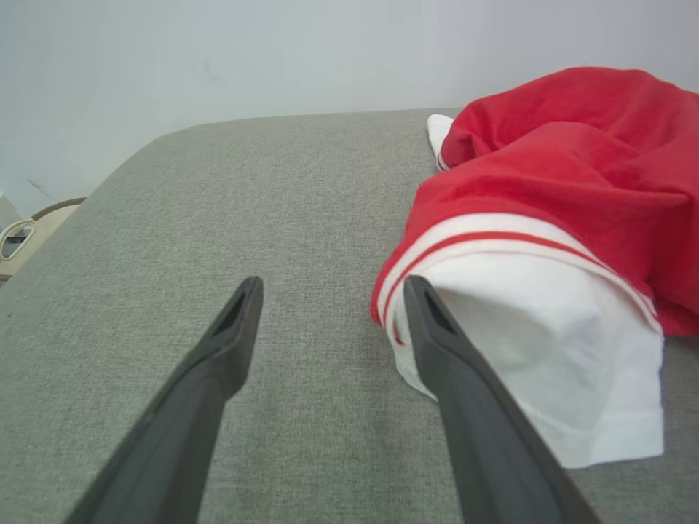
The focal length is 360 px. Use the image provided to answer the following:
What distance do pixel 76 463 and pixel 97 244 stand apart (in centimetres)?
16.3

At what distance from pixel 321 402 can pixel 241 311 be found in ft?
0.289

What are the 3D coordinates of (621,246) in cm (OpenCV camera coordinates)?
(10.8, -0.6, 14.6)

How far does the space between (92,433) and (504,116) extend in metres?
0.287

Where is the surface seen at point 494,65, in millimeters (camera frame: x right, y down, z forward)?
(209, -286, 512)

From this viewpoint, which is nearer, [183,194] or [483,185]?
[483,185]

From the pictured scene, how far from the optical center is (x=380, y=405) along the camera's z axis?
6.30 inches

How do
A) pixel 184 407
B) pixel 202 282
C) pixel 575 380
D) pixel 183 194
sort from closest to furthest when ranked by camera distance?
1. pixel 184 407
2. pixel 575 380
3. pixel 202 282
4. pixel 183 194

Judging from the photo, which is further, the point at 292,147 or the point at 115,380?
the point at 292,147

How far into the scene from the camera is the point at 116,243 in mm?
251

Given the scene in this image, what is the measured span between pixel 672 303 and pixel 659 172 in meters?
0.060

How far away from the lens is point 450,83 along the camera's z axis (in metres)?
0.529

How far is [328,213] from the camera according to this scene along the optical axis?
24.7cm

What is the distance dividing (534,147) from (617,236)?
5.0 centimetres

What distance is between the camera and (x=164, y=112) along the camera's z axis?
55.2 cm

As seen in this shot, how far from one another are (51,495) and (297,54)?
0.545m

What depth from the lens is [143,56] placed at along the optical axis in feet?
1.631

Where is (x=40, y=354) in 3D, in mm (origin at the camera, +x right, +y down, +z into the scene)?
(-178, 54, 189)

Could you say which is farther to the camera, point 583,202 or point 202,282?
point 202,282

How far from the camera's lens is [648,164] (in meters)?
0.168

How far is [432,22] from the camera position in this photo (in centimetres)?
47.6

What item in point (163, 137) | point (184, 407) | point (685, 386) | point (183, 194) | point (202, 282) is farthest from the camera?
point (163, 137)

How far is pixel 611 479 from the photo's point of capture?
0.450 feet
